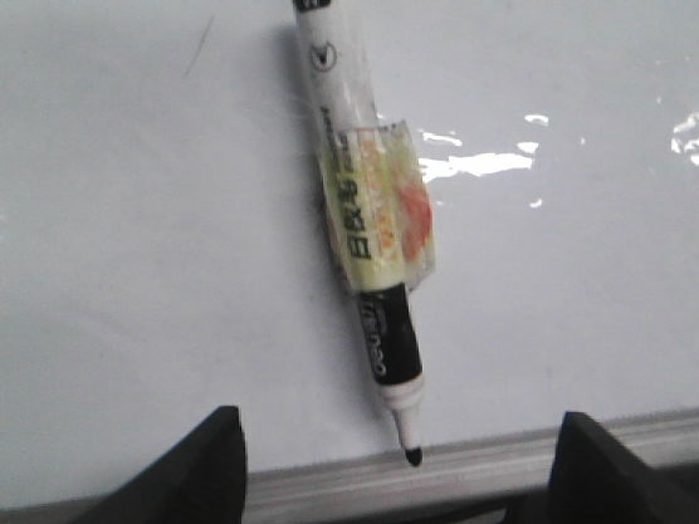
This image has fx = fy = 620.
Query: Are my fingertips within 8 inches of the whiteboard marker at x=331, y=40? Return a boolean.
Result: true
